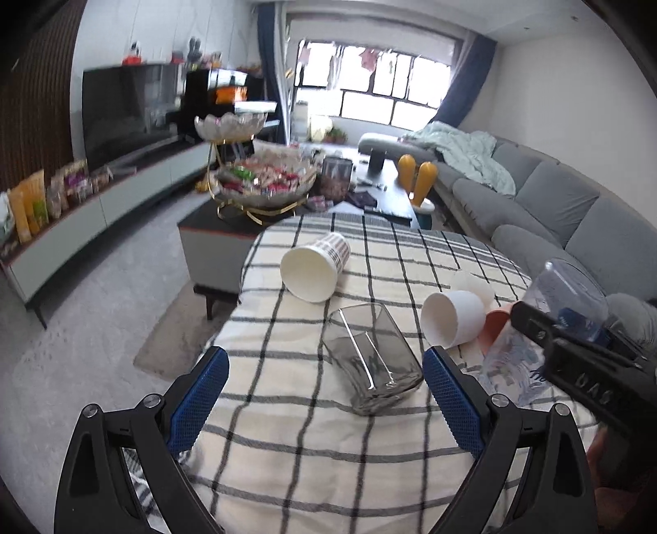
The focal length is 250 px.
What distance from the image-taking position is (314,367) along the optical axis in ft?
0.82

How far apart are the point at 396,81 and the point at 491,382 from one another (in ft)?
15.77

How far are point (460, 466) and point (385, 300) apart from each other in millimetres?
237

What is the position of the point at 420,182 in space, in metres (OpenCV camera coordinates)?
(0.522, -0.529, 1.246)

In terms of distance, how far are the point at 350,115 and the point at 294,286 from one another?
4684mm

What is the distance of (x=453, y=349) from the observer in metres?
0.28

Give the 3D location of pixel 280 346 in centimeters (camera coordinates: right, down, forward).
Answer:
(-4.9, 7.3, 26.6)

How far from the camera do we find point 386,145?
7.328 feet

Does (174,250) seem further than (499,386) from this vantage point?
Yes

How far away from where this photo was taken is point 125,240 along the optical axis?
3.982 ft

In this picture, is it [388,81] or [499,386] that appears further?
[388,81]

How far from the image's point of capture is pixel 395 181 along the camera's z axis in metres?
1.17

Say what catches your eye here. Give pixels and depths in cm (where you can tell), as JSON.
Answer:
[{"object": "snack bowl stand", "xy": [263, 185], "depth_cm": 63.0}, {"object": "small white cup", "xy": [472, 284], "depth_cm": 32.6}, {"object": "grey sofa", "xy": [554, 206]}, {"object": "smoky square glass", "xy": [370, 357]}, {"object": "patterned paper cup", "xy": [316, 267], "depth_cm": 29.7}, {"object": "pink cup", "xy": [495, 329], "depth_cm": 27.3}]

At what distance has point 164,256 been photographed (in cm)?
115.0

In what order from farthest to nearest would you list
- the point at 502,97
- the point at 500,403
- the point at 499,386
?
the point at 502,97 → the point at 499,386 → the point at 500,403

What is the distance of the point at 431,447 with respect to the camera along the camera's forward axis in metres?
0.19

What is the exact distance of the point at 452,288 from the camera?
365mm

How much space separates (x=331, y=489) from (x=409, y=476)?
70 mm
